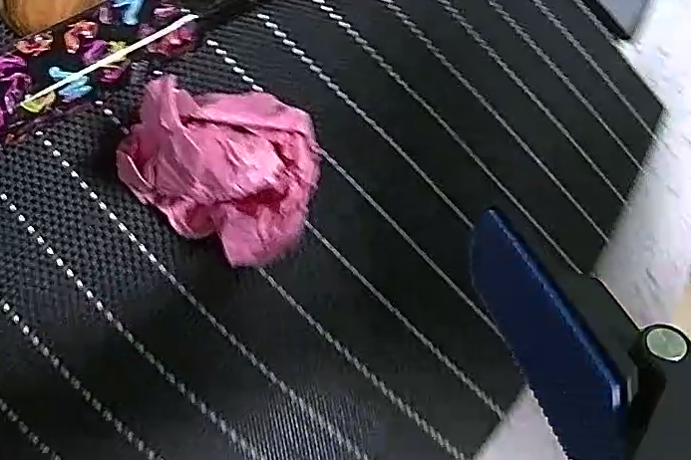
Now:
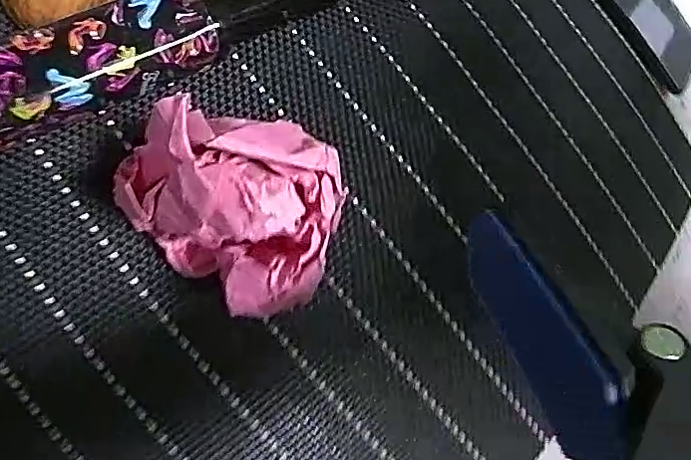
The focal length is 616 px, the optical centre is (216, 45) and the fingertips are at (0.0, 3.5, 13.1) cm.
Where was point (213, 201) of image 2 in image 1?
[203, 161]
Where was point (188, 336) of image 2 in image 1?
[195, 293]
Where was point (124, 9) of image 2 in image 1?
[110, 9]
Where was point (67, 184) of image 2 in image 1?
[75, 169]
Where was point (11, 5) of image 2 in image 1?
[10, 16]
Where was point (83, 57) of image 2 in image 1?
[79, 54]
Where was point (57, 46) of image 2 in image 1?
[55, 47]
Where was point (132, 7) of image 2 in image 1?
[117, 7]
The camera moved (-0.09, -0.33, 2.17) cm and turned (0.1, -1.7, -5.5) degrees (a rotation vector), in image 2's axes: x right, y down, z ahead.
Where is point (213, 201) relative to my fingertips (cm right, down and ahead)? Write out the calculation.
In image 1: (203, 161)
Lens distortion: small
Corrected for the turn = (203, 161) rotated by (-0.1, 1.7, 5.5) degrees = (210, 161)
Disparity in y = 161 - 201 = -40 px
Pixels from centre = 161 - 45 = 116 px
Depth = (focal length * move down - pixels from centre * move ahead) / disparity = (616 * (-0.33) - 116 * 2.17) / (-40) = (-203.28 - 251.72) / (-40) = -455 / (-40) = 11.4 cm
Right of the camera = (x - centre x) * depth / focal length = (213 - 216) * 11.4 / 616 = -0.1 cm
Down from the camera = (y - centre y) * depth / focal length = (201 - 45) * 11.4 / 616 = 2.9 cm
From the fingertips = (right, down, depth) - fingertips = (-0.1, 2.9, 11.4) - (0.0, 3.5, 13.1) = (-0.1, -0.6, -1.7) cm
Is that point where the fingertips would close? yes
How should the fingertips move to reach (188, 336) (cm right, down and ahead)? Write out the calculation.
In image 1: (195, 293)
Lens distortion: too large to triangulate
Depth ~ 14.1 cm
Right of the camera ~ -0.7 cm
Down from the camera ~ 7.2 cm
From the fingertips = (right, down, depth) - fingertips = (-0.7, 7.2, 14.1) - (0.0, 3.5, 13.1) = (-0.7, 3.7, 1.0) cm
Is that point where the fingertips would close? no
